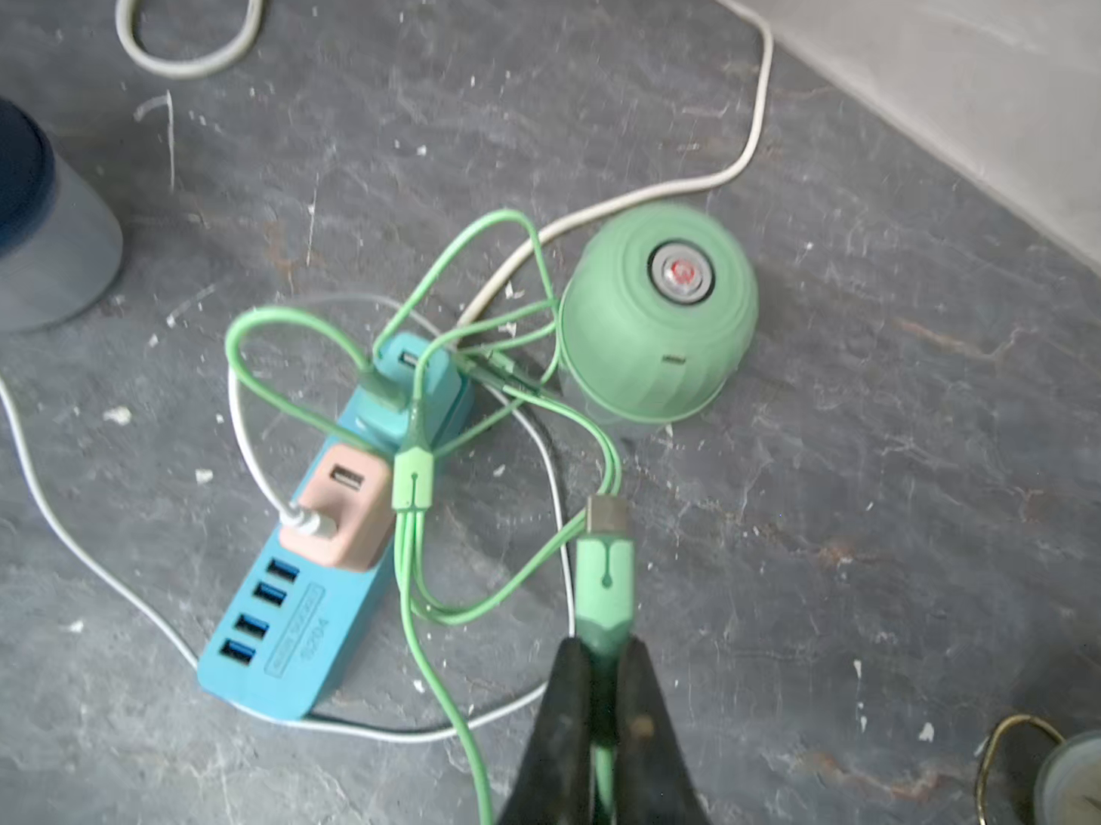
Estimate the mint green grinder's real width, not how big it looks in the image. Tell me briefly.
Around 0.077 m, I'd say.
